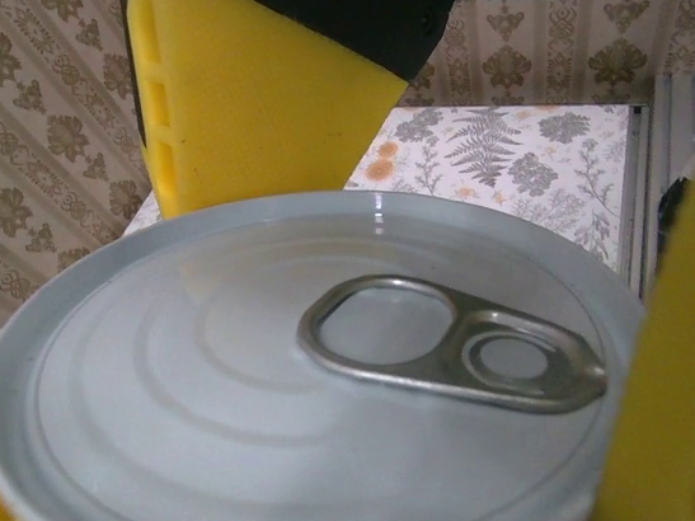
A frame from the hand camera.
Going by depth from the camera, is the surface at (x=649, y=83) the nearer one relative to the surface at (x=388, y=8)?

no

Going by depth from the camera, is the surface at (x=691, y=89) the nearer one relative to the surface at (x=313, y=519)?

no

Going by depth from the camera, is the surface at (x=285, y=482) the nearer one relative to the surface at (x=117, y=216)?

yes

